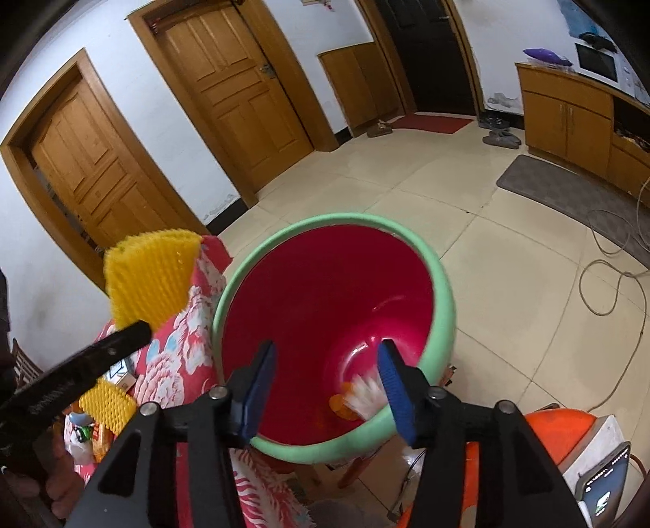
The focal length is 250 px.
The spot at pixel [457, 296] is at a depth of 72 centimetres.
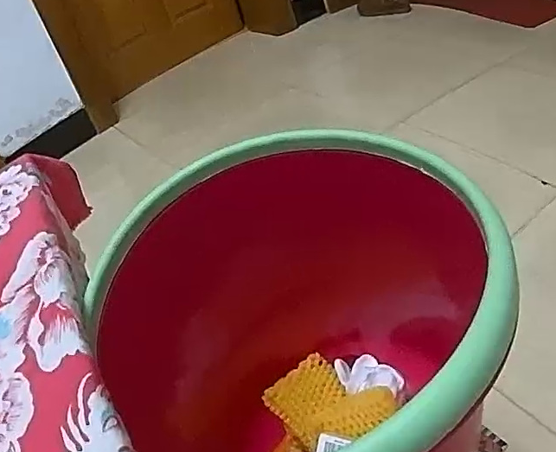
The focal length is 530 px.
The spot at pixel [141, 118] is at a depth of 193 centimetres.
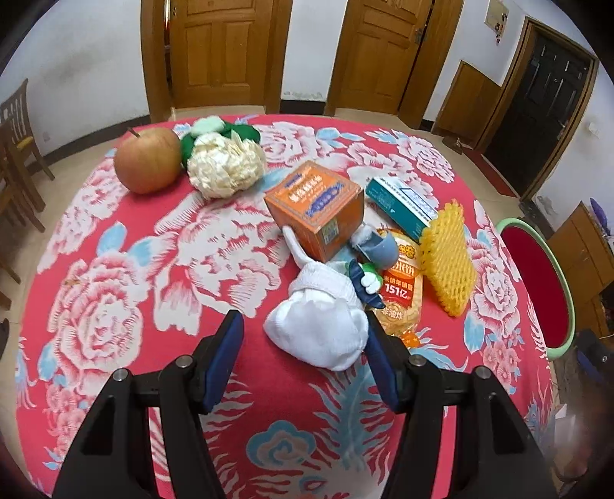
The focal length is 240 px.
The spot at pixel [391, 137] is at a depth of 34 centimetres.
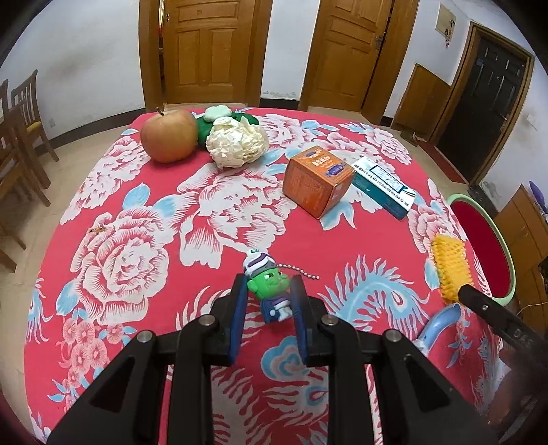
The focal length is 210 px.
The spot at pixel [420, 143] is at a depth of 191 centimetres.
